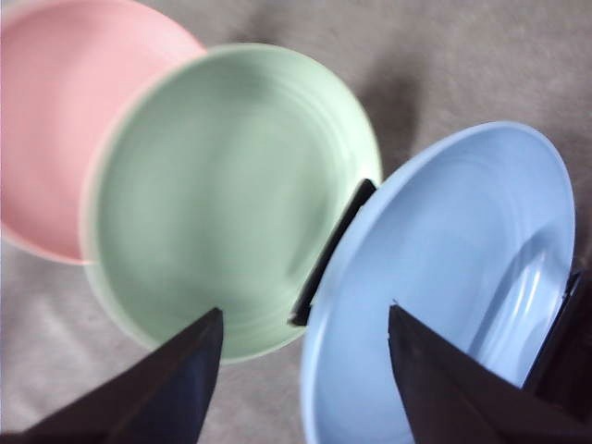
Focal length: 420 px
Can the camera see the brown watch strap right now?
no
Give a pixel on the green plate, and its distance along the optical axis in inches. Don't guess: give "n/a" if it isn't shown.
(222, 194), 10.5 inches
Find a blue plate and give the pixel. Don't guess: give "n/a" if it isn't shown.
(443, 288)
